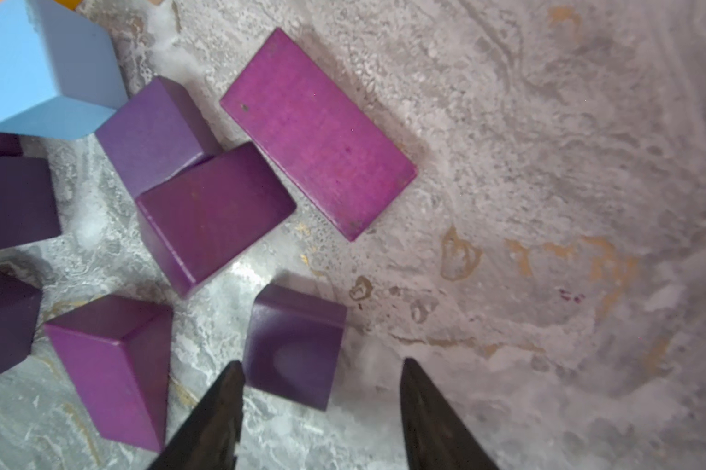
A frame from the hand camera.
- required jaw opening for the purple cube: 3.1 centimetres
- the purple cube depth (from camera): 10.0 centimetres
